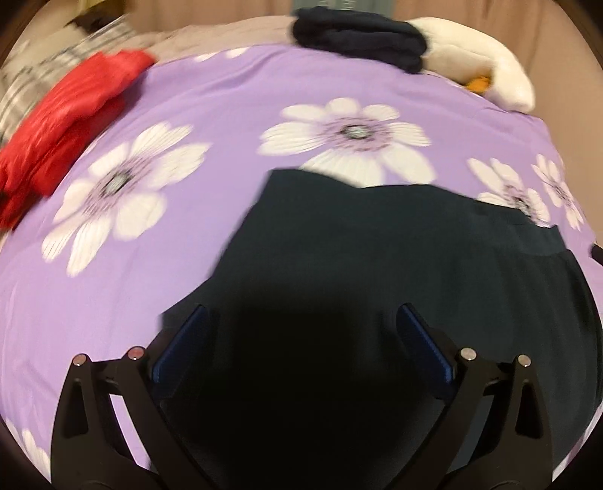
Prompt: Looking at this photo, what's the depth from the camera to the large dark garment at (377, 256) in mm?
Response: Approx. 154mm.

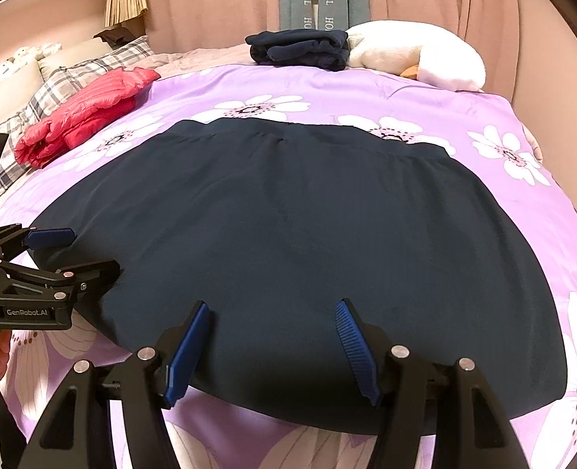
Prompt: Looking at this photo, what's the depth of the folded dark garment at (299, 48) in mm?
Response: Approx. 525mm.

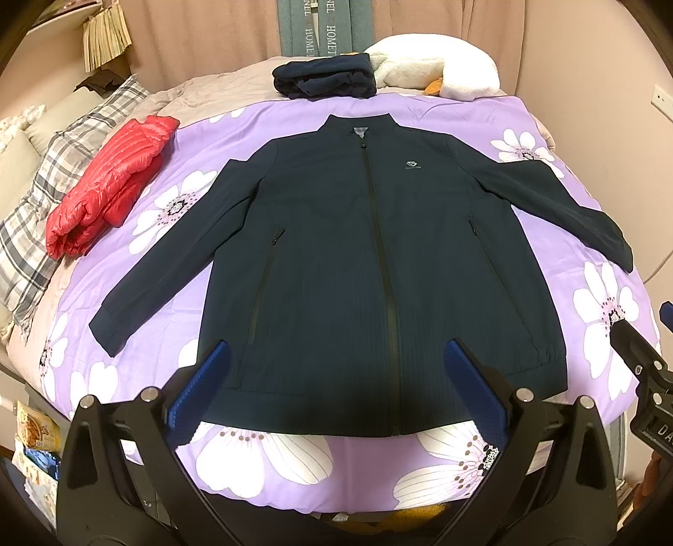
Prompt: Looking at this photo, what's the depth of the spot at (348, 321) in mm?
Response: Approx. 307mm.

